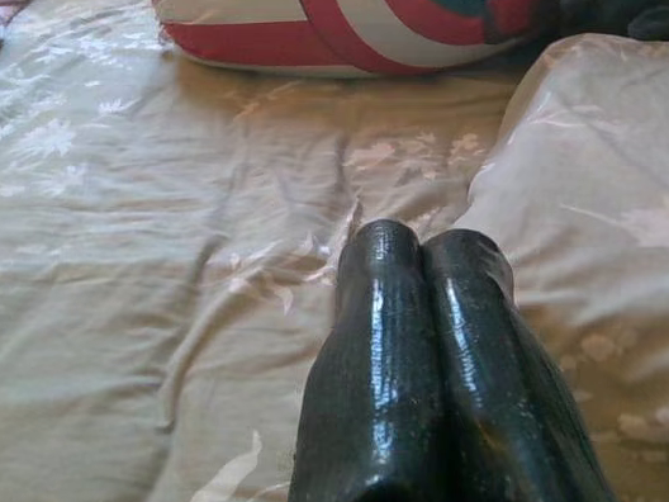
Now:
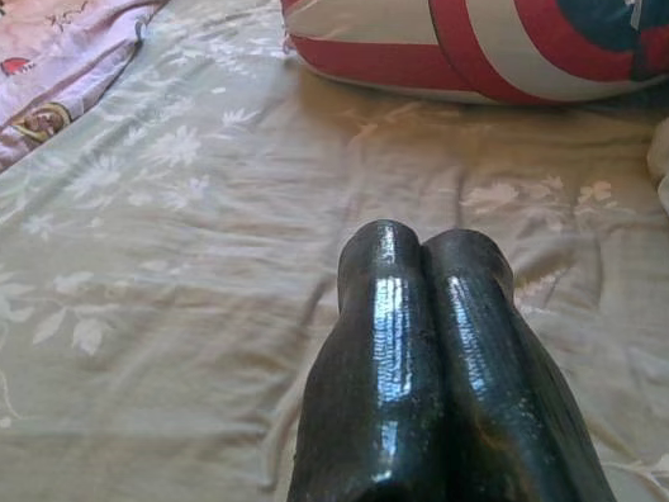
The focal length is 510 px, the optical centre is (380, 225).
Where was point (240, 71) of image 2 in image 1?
[114, 65]
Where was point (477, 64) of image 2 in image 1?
[346, 36]
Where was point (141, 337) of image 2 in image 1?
[20, 315]
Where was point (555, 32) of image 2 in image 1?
[413, 1]
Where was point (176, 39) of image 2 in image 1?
[41, 38]
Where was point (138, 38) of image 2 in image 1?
out of view
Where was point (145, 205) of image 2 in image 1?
[17, 195]
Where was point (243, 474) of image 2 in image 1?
[139, 420]
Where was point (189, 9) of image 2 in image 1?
[54, 9]
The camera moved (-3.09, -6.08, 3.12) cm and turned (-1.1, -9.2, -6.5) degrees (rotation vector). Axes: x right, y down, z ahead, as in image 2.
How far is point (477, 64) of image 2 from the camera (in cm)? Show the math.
Match in image 1: (346, 36)
Lens distortion: small
With the camera's turn undone = (346, 36) rotated by (1.1, 9.2, 6.5) degrees = (450, 26)
Shift in y = 26 − 64 = -38 px
Pixels from centre = 26 − 225 = -199 px
Depth = (focal length × move down − pixels from centre × move ahead) / shift = (510 × (-6.08) − (-199) × 3.12) / (-38) = (-3100.8 − (-620.88)) / (-38) = -2479.92 / (-38) = 65.3 cm
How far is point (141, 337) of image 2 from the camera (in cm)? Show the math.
Match in image 1: (20, 315)
Lens distortion: small
With the camera's turn undone = (20, 315) rotated by (1.1, 9.2, 6.5) degrees = (125, 264)
Shift in y = 264 − 337 = -73 px
Pixels from centre = 264 − 225 = 39 px
Depth = (focal length × move down − pixels from centre × move ahead) / shift = (510 × (-6.08) − 39 × 3.12) / (-73) = (-3100.8 − 121.68) / (-73) = -3222.48 / (-73) = 44.1 cm
